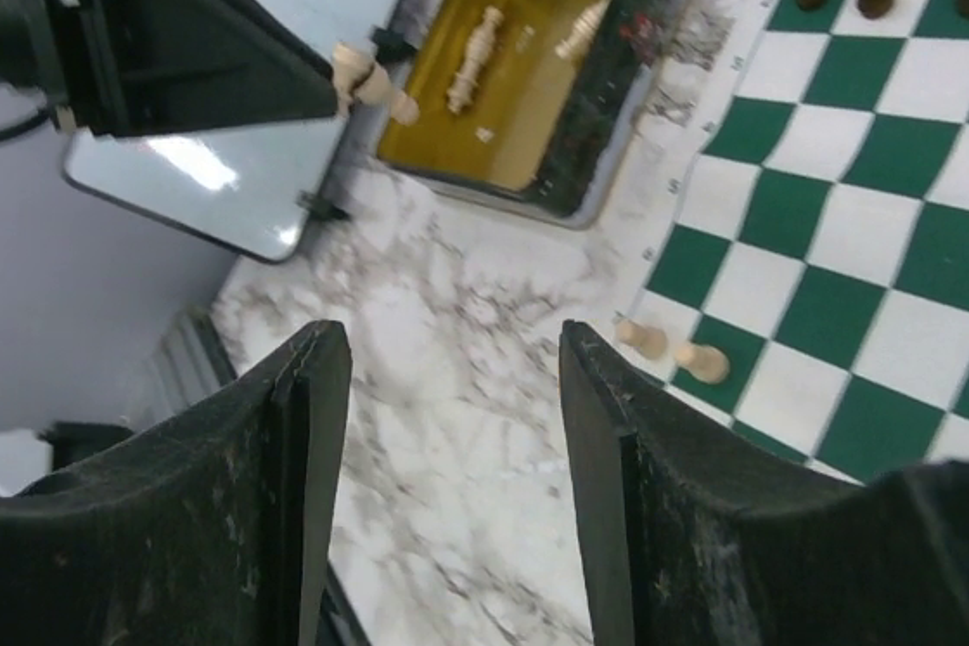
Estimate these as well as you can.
how much further does the gripper need to advance to be level with the chessboard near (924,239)
Measure in inches.
=> 4.2
From the fingertips, how far forward (along the gripper axis) is the small cream turned-wood pawn near (701,357)? Measure in inches.
=> 3.5
I need to line up with the chessboard. How far sideways? Measure in inches. Positive means right.
=> 7.1
